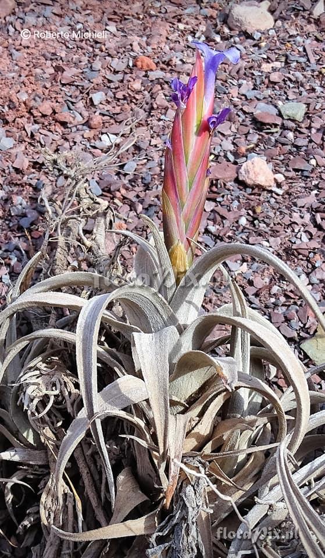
### What's the red rock at 256,173's width (cm)? Format: JSON
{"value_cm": 2.8}

### Which one's nearer, the red rock at 256,173 or the flower petal at 213,68? Format: JSON
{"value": "flower petal"}

### I need the actual distance from the flower petal at 213,68 to the red rock at 256,173, not the on-screen one. Report lengths in cm. Format: JSON
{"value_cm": 21.0}

